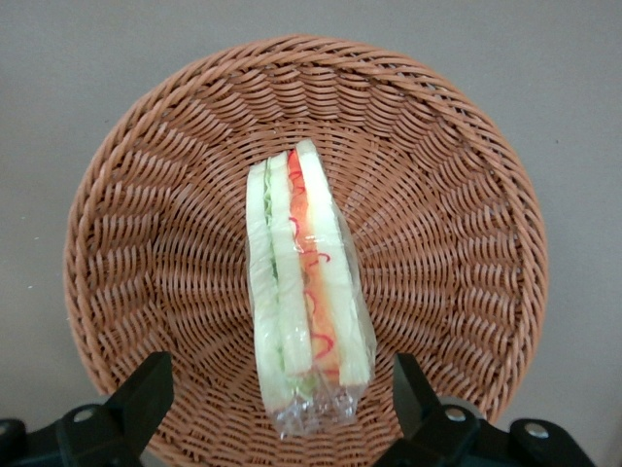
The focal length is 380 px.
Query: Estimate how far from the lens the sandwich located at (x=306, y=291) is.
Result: approximately 173mm
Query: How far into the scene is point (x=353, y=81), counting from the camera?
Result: approximately 216mm
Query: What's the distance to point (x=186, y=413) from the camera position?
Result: approximately 262mm
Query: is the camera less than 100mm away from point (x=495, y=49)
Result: no
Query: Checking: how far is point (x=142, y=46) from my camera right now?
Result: approximately 260mm
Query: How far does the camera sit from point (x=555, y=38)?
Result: approximately 258mm
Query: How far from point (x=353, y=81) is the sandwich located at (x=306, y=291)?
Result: approximately 125mm
